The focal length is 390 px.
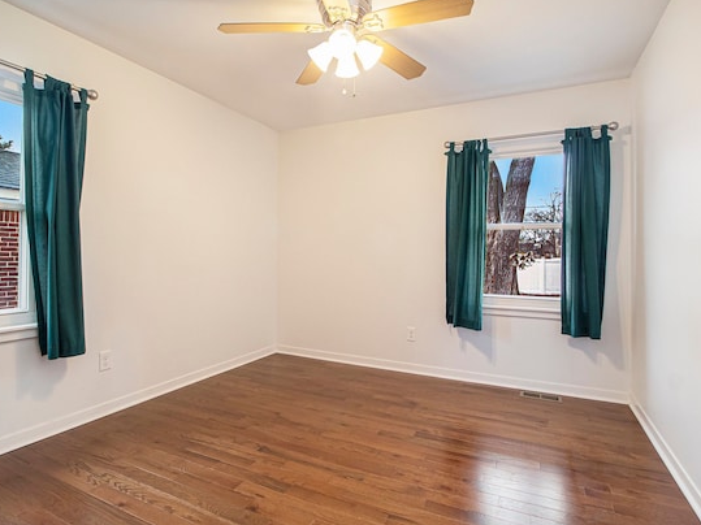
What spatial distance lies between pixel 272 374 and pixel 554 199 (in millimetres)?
3004

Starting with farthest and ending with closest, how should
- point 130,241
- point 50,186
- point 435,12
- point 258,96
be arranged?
point 258,96
point 130,241
point 50,186
point 435,12

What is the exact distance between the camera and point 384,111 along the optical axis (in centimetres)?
384

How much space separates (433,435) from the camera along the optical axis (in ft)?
8.26

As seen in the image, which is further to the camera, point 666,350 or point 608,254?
point 608,254

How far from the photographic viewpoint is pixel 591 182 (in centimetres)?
312

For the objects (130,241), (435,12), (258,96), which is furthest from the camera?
(258,96)

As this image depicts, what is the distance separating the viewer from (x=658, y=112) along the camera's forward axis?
2516 mm

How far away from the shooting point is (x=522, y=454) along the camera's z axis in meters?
2.32

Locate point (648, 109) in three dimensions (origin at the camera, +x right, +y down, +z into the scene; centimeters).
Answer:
(201, -103, 272)

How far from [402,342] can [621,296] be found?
6.09 ft

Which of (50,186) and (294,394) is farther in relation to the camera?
(294,394)

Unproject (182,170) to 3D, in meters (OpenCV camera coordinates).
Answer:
(-1.45, -0.79, 3.29)

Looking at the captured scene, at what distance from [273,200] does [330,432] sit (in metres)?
2.77

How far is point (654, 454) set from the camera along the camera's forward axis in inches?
92.4

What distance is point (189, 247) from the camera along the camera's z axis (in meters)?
3.37

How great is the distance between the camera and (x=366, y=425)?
8.70ft

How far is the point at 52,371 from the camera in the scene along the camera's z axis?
2.37 m

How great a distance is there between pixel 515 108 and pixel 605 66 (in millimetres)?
679

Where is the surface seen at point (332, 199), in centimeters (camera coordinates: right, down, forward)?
(-21, -69, 425)

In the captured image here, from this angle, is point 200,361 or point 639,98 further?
point 200,361

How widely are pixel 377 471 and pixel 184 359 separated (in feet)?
6.70

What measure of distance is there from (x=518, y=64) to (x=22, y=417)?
4.01 metres
